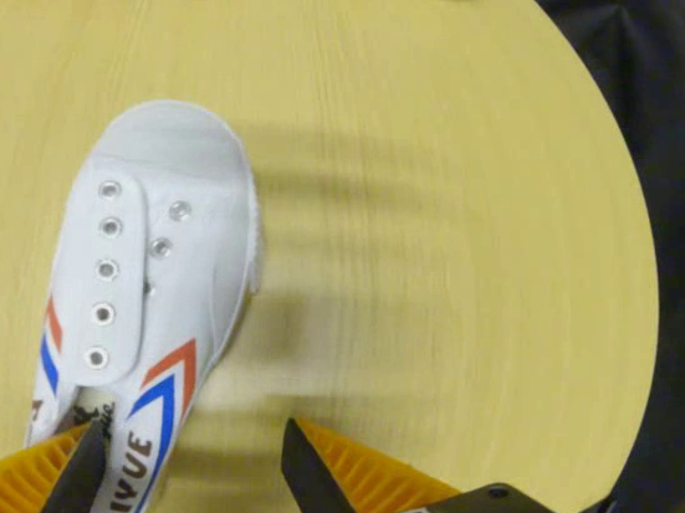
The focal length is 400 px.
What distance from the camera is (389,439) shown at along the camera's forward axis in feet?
0.567

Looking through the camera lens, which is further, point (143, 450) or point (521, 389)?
point (521, 389)

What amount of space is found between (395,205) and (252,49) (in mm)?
140

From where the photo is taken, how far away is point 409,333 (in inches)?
7.39

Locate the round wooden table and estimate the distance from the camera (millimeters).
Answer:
(428, 273), 198 millimeters

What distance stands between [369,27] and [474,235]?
18.1 centimetres

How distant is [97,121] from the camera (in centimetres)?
17.3

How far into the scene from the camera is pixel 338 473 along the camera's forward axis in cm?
10.7

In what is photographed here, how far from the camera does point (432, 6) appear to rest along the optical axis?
282 millimetres

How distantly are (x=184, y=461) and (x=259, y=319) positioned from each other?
0.082m

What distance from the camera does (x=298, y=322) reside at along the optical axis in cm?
17.4

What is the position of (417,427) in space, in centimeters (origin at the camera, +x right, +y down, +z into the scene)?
(4.3, 9.3, 17.8)

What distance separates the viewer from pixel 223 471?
0.149m

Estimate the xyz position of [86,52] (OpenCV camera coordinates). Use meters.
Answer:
(-0.149, -0.155, 0.186)

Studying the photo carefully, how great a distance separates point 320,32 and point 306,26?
1.1cm

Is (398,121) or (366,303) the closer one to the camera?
(366,303)

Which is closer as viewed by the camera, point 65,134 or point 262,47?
point 65,134

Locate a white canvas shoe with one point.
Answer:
(154,236)

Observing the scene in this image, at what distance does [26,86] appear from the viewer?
6.62 inches
